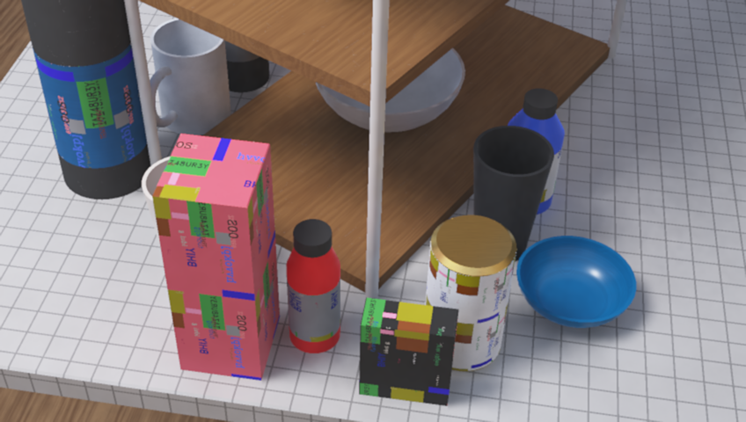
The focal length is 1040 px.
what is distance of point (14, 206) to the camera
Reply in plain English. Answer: Maybe 99.4 centimeters.
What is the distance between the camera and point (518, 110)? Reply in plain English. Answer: Approximately 109.9 centimeters.
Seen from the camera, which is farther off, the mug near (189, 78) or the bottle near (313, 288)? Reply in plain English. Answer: The more distant is the mug.
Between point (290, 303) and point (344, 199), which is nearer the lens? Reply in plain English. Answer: The nearer one is point (290, 303).
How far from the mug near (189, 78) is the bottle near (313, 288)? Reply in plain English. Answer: About 31.6 centimeters, straight-line.
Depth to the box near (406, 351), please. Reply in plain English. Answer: 79.4 centimeters, roughly.
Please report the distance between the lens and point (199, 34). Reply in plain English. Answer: Somewhere near 107.5 centimeters.
